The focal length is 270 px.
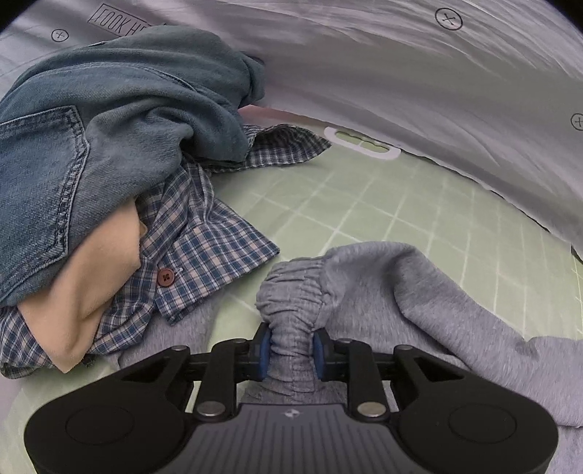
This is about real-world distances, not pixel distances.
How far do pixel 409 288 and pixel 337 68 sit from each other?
0.266m

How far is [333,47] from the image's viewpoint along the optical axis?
0.234 metres

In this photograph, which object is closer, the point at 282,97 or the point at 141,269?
the point at 141,269

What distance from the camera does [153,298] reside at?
0.156 m

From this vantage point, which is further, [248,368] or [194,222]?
[194,222]

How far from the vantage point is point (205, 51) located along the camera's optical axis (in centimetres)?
20.7

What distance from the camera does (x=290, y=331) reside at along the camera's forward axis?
0.449 feet

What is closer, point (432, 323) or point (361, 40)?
point (432, 323)

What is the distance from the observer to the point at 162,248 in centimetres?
16.1

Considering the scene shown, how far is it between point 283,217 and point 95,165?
0.152 metres

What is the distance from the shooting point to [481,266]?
202 mm

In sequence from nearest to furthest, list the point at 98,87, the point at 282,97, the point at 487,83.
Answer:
the point at 98,87, the point at 487,83, the point at 282,97

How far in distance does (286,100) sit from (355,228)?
0.738ft

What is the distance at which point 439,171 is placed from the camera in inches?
10.94

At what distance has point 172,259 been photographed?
167 millimetres

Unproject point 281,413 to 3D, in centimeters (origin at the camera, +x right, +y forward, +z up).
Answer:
(-0.3, 5.9, -3.6)

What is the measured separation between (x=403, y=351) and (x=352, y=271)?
7.1cm

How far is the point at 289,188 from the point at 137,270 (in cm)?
15.6

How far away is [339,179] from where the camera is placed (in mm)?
258

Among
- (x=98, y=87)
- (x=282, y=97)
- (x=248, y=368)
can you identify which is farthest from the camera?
(x=282, y=97)

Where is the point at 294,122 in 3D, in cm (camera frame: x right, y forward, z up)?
(0.3, 32.1, 18.7)

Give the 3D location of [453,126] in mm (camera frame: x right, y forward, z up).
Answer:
(187, 244, 161)

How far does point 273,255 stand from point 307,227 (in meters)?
0.043
